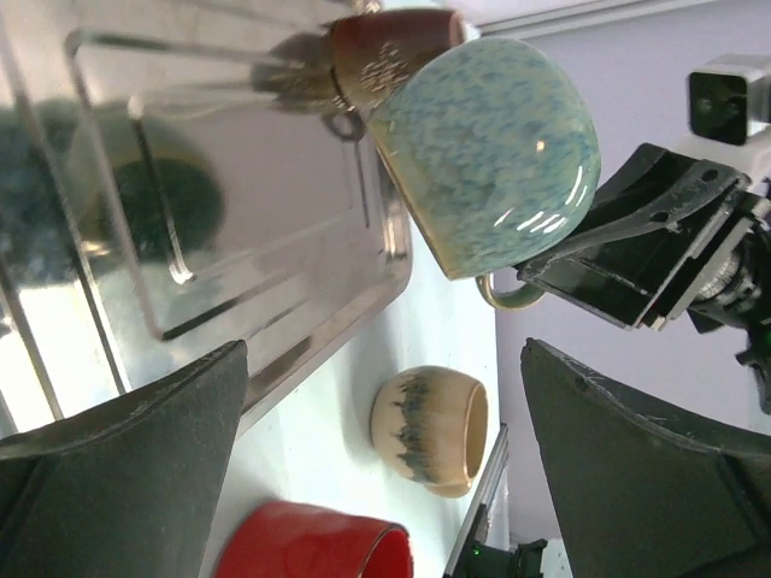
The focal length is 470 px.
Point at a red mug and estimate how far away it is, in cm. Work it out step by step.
Pixel: (287, 541)
Edge pixels: (230, 539), (407, 539)
Size in the image = 407 − 230 = 177 px
Physical size ≈ 10.1 cm
Distance from the camera = focal length × physical size / size in the image = 470 × 10.1 / 177 = 26.8 cm
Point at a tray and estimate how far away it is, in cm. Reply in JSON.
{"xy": [183, 217], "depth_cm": 22.9}
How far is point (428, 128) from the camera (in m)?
0.199
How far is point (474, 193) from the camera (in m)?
0.198
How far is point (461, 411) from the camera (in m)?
0.372
